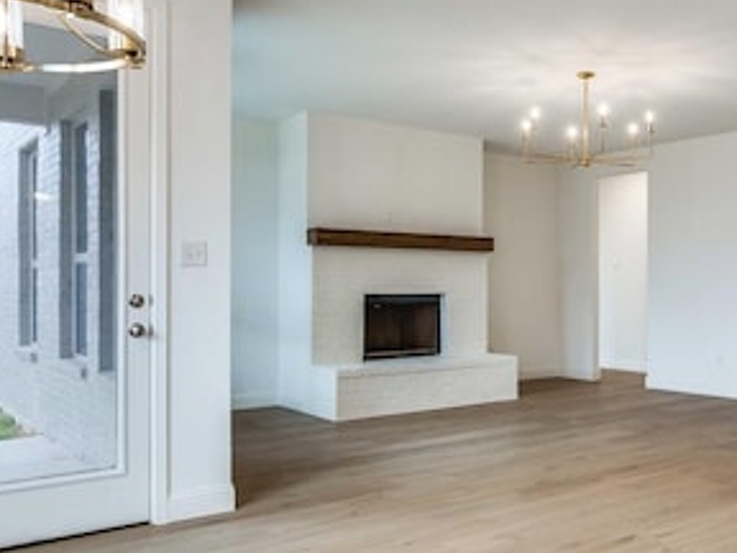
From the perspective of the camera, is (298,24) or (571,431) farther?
(571,431)

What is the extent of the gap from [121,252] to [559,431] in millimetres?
3355

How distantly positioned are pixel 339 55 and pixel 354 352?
2891mm

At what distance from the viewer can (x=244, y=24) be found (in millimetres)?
4713

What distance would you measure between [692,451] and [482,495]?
1678 mm

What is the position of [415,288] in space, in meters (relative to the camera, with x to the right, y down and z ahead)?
(0.50, 0.11, 7.40)

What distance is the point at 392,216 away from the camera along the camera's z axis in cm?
736

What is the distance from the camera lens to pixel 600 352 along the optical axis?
9002 mm

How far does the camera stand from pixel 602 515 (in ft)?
11.5

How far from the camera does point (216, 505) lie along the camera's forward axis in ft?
12.9

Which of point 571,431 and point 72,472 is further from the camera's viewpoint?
point 571,431

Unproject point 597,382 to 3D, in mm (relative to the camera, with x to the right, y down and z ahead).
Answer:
(2607, 1210, 8309)

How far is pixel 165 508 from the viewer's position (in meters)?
3.81

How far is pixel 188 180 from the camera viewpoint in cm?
388

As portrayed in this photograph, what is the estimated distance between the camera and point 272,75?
5.79 m

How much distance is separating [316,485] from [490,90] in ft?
10.5

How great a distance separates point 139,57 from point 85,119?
1.65m

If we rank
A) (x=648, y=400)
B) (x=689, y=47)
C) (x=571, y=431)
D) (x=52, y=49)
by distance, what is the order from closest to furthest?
(x=52, y=49) → (x=689, y=47) → (x=571, y=431) → (x=648, y=400)

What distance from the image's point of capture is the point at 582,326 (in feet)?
28.4

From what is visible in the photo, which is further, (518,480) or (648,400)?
(648,400)

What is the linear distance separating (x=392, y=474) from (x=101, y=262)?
6.43ft

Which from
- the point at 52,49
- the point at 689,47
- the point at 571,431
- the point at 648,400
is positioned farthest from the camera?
the point at 648,400

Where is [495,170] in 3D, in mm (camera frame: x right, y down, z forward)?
(1466, -1210, 8537)
